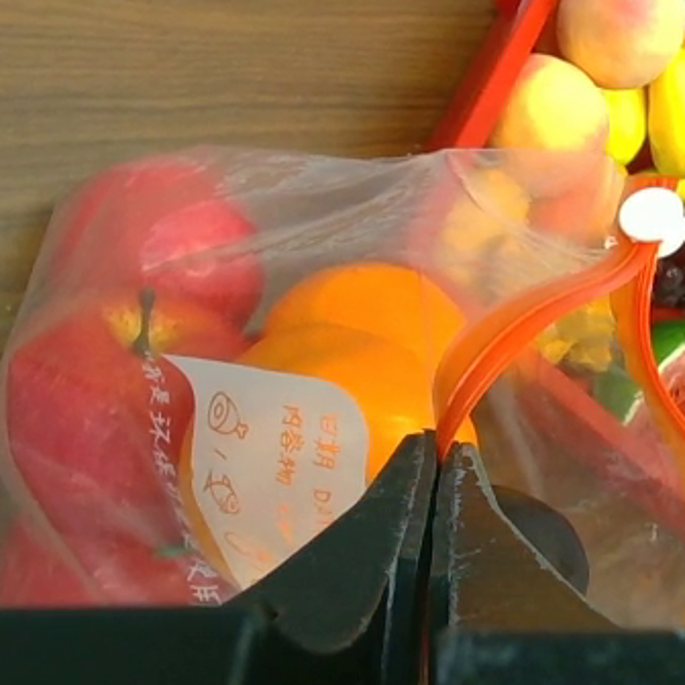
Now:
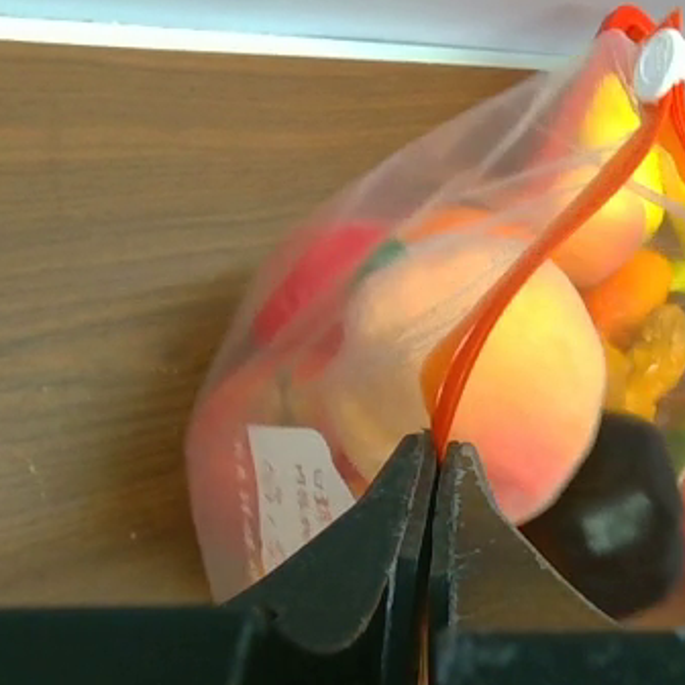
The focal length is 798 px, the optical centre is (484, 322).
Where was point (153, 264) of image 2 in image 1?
[63, 150]
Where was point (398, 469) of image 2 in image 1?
on the gripper
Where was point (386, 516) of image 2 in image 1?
on the gripper
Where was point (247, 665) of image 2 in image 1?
on the gripper
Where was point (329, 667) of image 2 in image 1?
on the gripper
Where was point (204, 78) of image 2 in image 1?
out of view
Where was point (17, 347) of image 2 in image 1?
out of view
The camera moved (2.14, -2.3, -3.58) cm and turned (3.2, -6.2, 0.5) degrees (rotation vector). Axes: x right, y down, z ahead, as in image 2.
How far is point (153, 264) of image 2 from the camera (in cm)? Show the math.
Match in image 1: (63, 150)
Lens distortion: small
Without the rotation = (63, 150) rotated by (-3.2, 6.2, -0.5) degrees = (170, 206)
Disparity in y = 206 − 264 = -58 px
Pixels from centre = 206 − 322 = -116 px
Depth = (focal length × move down − pixels from centre × move ahead) ÷ disparity = (798 × (-2.3) − (-116) × (-3.58)) ÷ (-58) = (-1835.4 − 415.28) ÷ (-58) = -2250.68 ÷ (-58) = 38.8 cm
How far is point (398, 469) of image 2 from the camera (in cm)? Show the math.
Match in image 1: it moves with the camera, so can't triangulate
Depth ≈ 12.3 cm
